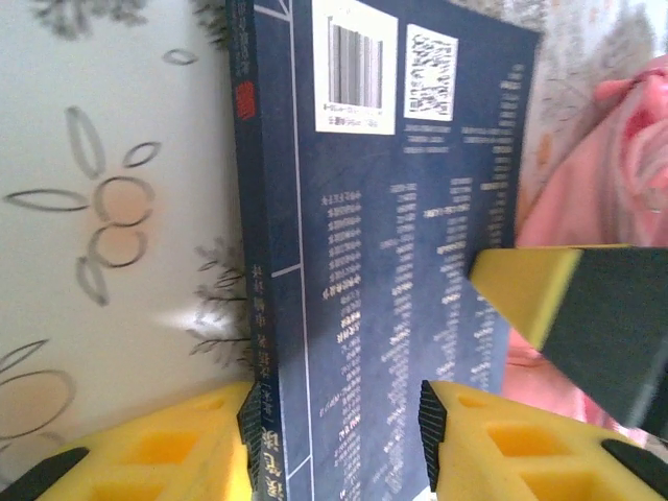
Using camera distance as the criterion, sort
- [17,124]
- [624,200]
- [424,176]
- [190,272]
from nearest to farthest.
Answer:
[17,124] < [190,272] < [424,176] < [624,200]

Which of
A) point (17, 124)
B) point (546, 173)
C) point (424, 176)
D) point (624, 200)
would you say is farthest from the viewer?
point (546, 173)

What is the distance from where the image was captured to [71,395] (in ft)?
0.234

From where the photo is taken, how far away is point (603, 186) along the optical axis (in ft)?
0.739

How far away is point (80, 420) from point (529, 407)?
0.082 meters

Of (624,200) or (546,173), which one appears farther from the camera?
(546,173)

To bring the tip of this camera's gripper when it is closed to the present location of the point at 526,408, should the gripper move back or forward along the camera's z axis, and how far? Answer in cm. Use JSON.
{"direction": "back", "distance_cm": 2.0}

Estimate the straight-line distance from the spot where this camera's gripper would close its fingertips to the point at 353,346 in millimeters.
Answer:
20

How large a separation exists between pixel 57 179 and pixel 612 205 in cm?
24.7

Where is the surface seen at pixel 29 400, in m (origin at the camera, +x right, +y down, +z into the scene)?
(-0.051, 0.025, 0.067)

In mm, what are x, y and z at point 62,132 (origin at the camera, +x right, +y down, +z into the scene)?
(-44, -19, 64)

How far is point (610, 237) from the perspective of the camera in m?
0.214

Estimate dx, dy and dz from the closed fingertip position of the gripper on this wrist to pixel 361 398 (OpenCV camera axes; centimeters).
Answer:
(0.5, 0.9, 2.5)

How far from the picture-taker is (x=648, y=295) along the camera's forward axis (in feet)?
0.396

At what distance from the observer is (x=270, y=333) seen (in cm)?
9.0

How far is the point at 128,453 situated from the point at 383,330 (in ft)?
0.248

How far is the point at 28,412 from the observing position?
0.067 m

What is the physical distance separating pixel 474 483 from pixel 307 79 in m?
0.080

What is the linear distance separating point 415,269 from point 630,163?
0.184 m

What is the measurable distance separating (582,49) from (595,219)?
12.1cm

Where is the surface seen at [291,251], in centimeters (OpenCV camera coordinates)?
(-1.0, 0.0, 8.9)

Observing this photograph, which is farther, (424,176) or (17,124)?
(424,176)

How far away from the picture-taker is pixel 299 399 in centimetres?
9.8

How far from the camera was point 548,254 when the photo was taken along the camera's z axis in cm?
13.5

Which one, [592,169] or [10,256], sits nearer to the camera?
[10,256]

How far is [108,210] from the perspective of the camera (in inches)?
2.78

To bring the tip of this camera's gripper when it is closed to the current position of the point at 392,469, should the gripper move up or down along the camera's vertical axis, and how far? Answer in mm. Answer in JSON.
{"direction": "down", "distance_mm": 42}
